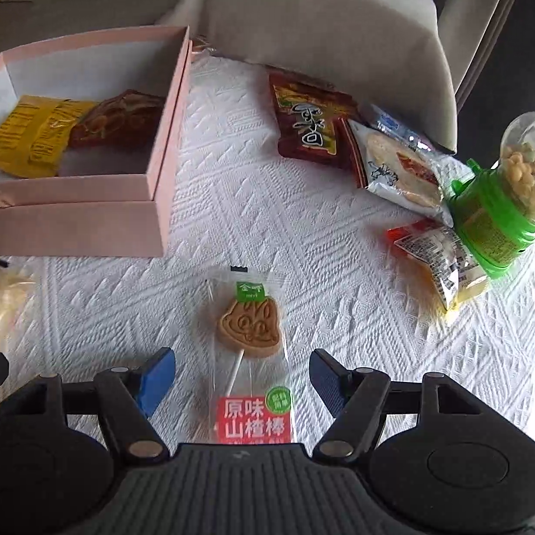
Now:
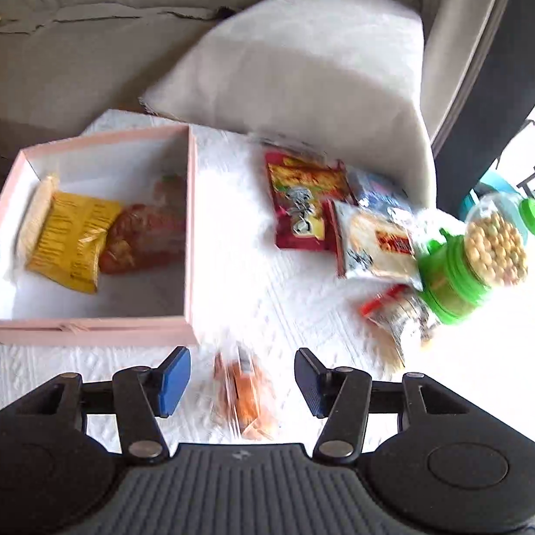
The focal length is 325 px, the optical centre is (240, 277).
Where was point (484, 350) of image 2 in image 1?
[521, 312]
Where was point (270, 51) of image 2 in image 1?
out of view
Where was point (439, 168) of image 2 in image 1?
hidden
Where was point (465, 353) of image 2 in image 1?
[504, 311]
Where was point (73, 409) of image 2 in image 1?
on the gripper
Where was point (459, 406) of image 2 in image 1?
on the gripper
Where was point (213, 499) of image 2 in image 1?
on the gripper
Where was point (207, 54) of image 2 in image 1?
out of view
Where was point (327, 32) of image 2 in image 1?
out of view
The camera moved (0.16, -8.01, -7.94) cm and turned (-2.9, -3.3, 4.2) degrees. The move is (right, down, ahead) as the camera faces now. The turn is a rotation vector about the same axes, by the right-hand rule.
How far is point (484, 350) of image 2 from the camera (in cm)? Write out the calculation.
In image 1: (521, 312)
Lens distortion: too large to triangulate
Depth by eye ≈ 27.9 cm
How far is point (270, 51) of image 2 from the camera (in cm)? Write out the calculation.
In image 1: out of view, so can't triangulate
Depth by eye ≈ 27.4 cm
